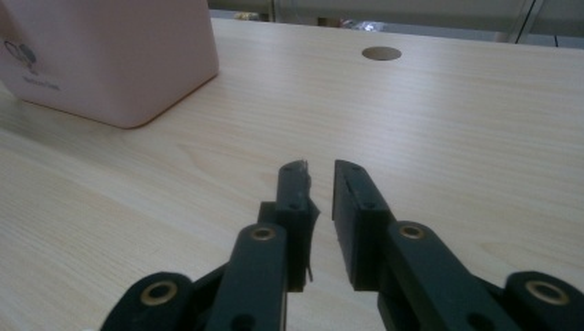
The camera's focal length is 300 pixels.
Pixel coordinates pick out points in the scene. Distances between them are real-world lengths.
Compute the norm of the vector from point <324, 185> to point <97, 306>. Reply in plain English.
About 5.8 inches apart.
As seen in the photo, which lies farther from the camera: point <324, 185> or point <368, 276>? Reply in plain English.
Looks like point <324, 185>.
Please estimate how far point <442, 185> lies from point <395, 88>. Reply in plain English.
That's roughly 5.6 inches.
